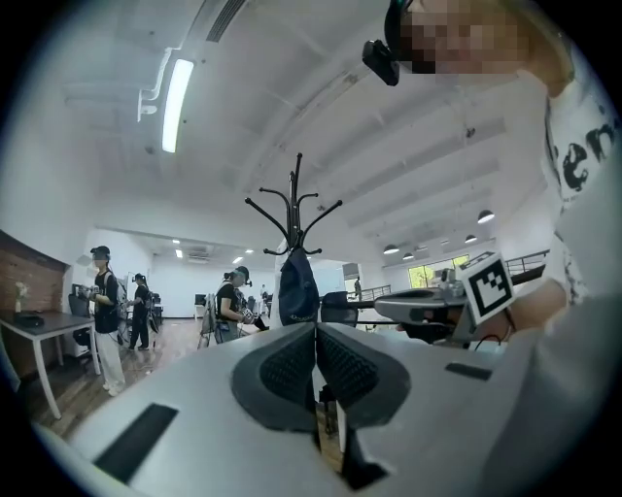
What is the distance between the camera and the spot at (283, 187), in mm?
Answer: 3163
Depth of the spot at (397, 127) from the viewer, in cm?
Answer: 185
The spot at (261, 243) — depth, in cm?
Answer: 311
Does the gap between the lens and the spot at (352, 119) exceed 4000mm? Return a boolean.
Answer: false
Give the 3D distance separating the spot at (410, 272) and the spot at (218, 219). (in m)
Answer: 6.84
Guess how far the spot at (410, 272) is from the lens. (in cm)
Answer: 547
